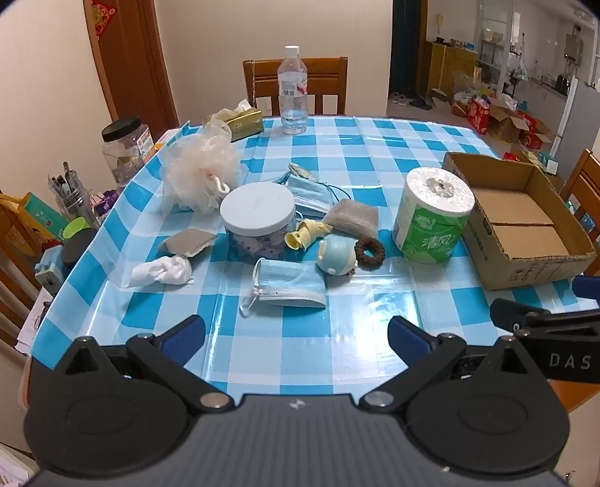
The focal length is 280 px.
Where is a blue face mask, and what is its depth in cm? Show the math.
Location: (282, 283)
Edge pixels: (253, 287), (323, 278)
Apparent size = √((323 − 253)² + (287 − 278)²) = 71 px
True size ≈ 8.8 cm
Depth = focal length × true size ÷ apparent size = 280 × 8.8 ÷ 71 = 34.7 cm
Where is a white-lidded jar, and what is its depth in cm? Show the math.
Location: (257, 212)
Edge pixels: (223, 224), (295, 218)
Apparent size = √((295 − 223)² + (224 − 218)²) = 72 px
True size ≈ 9.0 cm
Depth = focal length × true size ÷ apparent size = 280 × 9.0 ÷ 72 = 35.0 cm
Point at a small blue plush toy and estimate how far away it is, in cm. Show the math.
Location: (336, 259)
Edge pixels: (334, 275), (341, 237)
Apparent size = √((341 − 334)² + (275 − 237)²) = 39 px
True size ≈ 4.8 cm
Depth = focal length × true size ÷ apparent size = 280 × 4.8 ÷ 39 = 34.5 cm
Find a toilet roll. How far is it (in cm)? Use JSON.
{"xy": [436, 203], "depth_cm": 30.3}
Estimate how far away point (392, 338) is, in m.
0.132
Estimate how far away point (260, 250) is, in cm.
35.8
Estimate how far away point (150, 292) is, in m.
0.355
